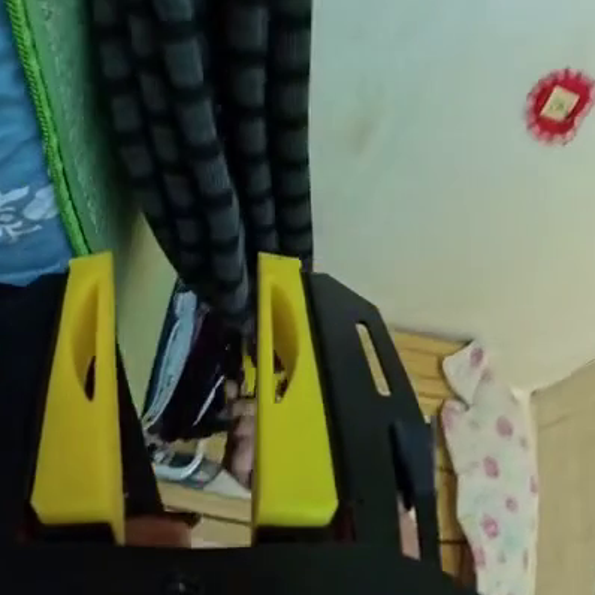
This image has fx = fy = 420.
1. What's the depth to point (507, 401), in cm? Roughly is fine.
252 cm
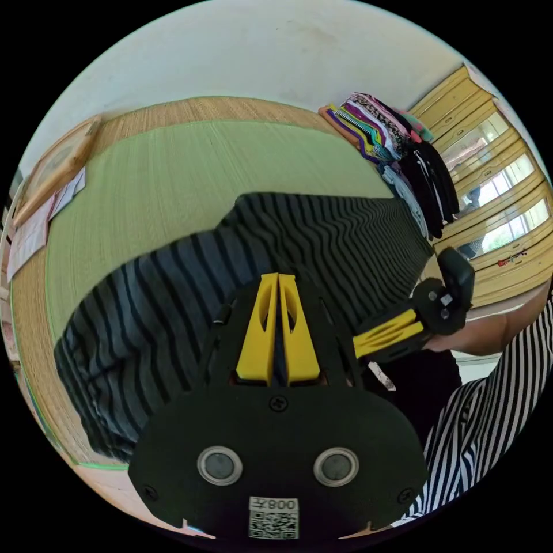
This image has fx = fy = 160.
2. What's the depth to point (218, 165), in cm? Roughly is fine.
30 cm
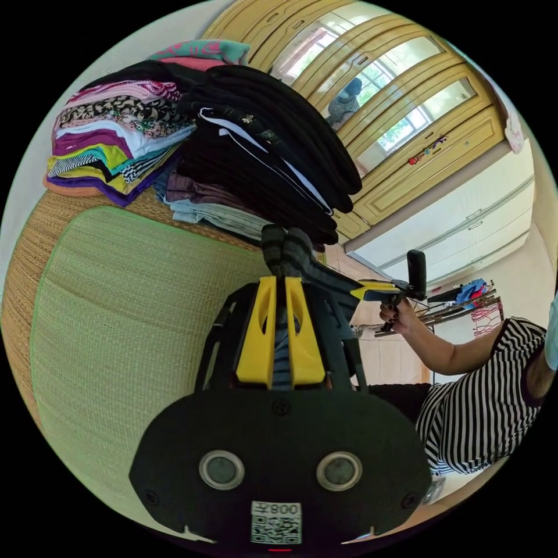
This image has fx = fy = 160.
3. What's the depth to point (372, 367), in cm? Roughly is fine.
147 cm
